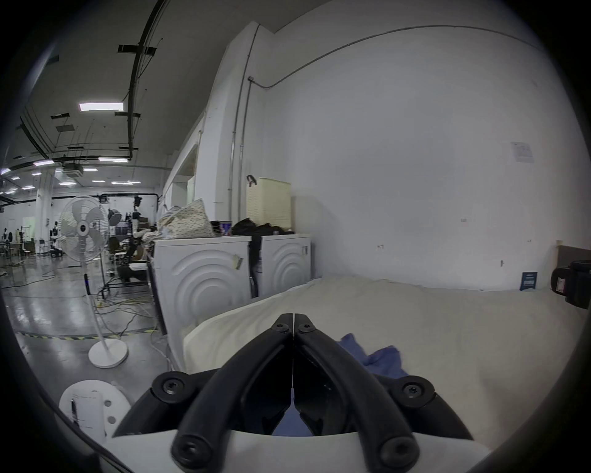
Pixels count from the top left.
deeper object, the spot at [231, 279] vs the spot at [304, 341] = The spot at [231, 279].
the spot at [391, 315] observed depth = 65.0 cm.
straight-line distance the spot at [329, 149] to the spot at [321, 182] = 34.4 cm.
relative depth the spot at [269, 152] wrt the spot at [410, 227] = 102.9 cm.
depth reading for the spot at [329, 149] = 153.6 cm.
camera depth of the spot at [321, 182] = 162.7 cm.
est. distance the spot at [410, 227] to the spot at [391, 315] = 74.9 cm.
